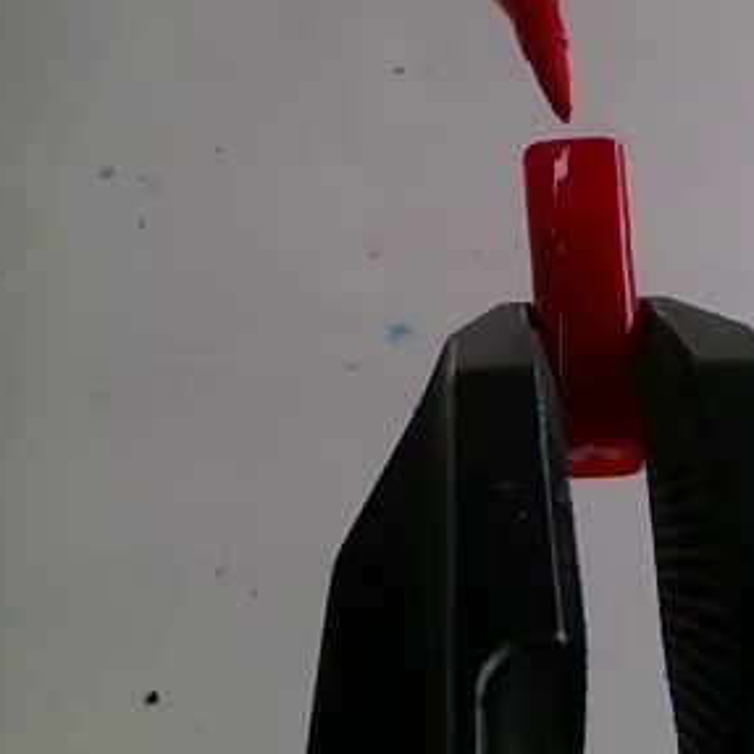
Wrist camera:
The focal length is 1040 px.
> What is the longest dimension of the tiny red plastic cap located at x=571, y=174?
3.3 centimetres
